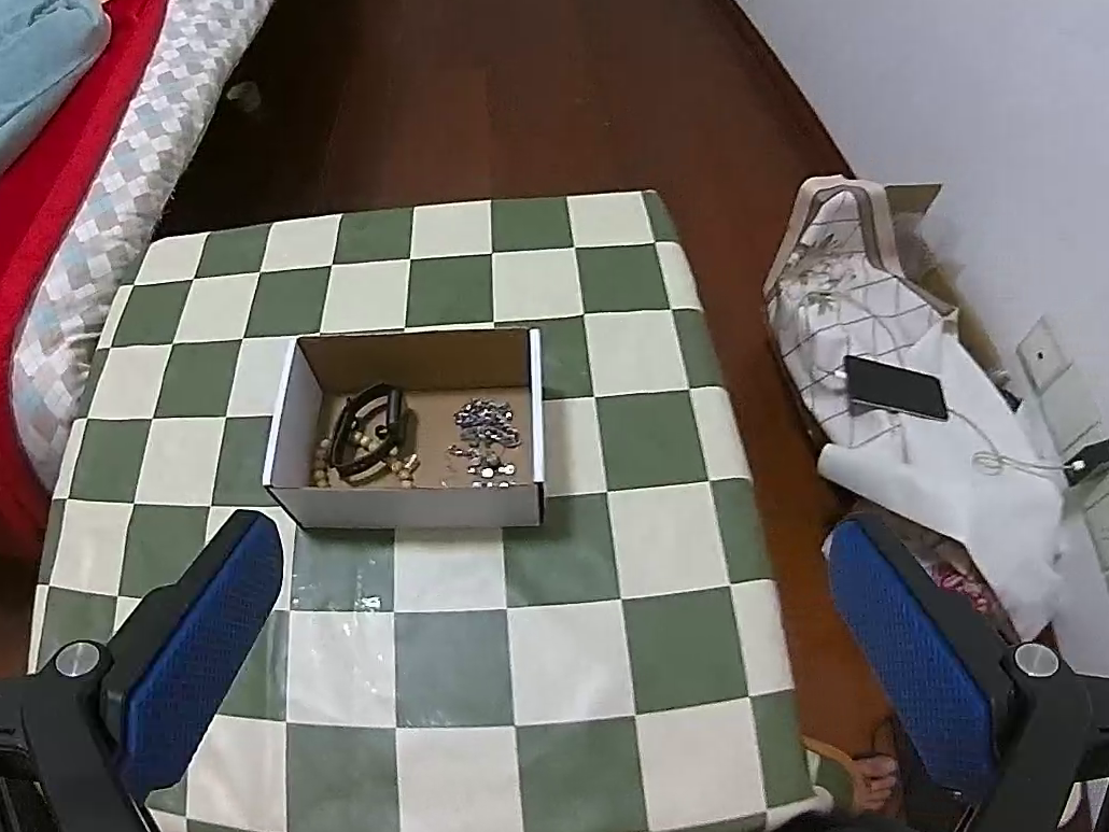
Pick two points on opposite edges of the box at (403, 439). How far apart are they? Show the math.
Physical size ≈ 13.8 cm
Opposite edges: (403, 331), (404, 527)
Size in the image = √((404 − 403)² + (527 − 331)²) = 196 px
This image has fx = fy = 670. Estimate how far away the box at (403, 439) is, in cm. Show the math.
Distance = focal length × physical size ÷ size in the image = 670 × 13.8 ÷ 196 = 47.2 cm
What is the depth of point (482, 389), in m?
0.512
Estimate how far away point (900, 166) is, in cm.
106.6
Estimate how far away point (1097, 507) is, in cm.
60.9
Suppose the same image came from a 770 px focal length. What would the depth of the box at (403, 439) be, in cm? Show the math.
Distance = focal length × physical size ÷ size in the image = 770 × 13.8 ÷ 196 = 54.2 cm
